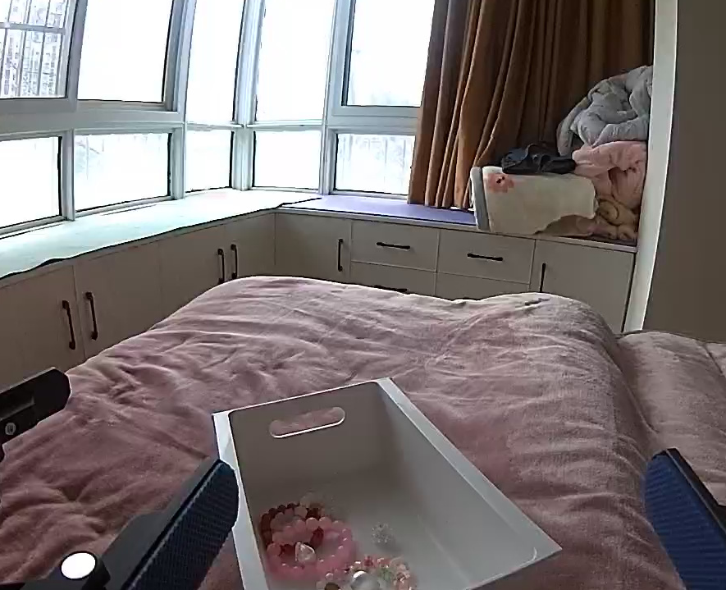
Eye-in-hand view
Prompt: Measure how much further back the pink blanket seen at 444,358 is relative to the white bin seen at 493,514. (Unit: millimeters)
Response: Approximately 448 mm

Prompt: Measure how much further back pixel 402,76 is relative to pixel 549,327. (Unit: millimeters)
Response: Approximately 1619 mm

Prompt: Measure how much further back pixel 232,276 is relative to pixel 271,503. (Unit: millimeters)
Response: Approximately 1400 mm

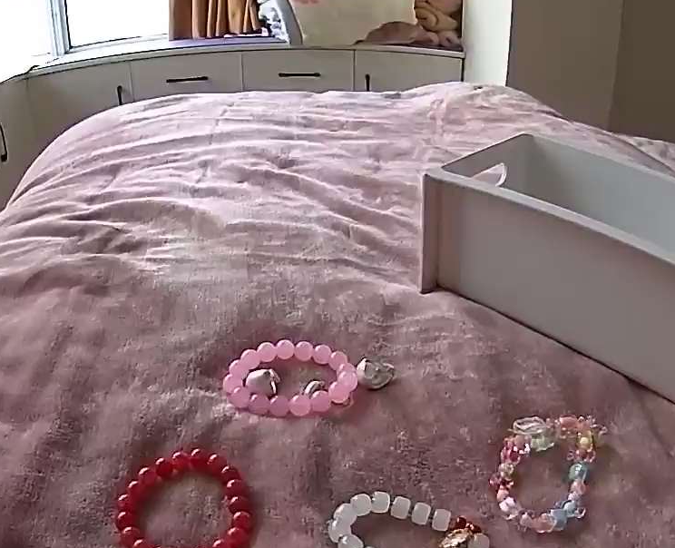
Prompt: Measure how much further back pixel 206,7 is relative to pixel 14,340. (Unit: millimeters)
Response: Approximately 1669 mm

Prompt: Measure how much further back pixel 226,298 is relative to pixel 621,466. (Unit: millimeters)
Response: Approximately 108 mm

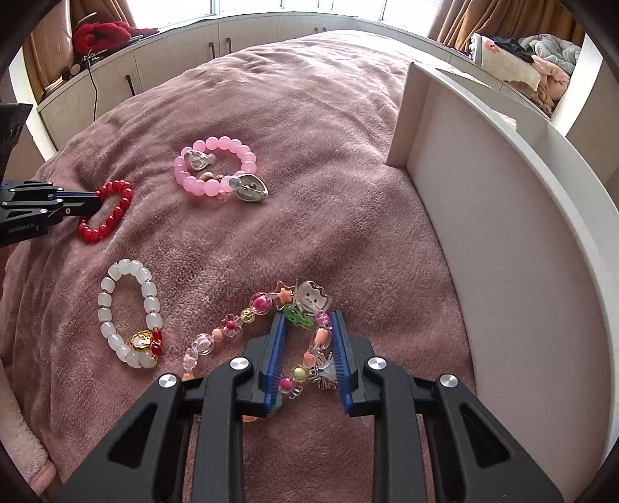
Prompt: Measure how much further back pixel 168,230 is relative to the white open box seen at 502,231. (Unit: millimeters)
Response: Approximately 57 mm

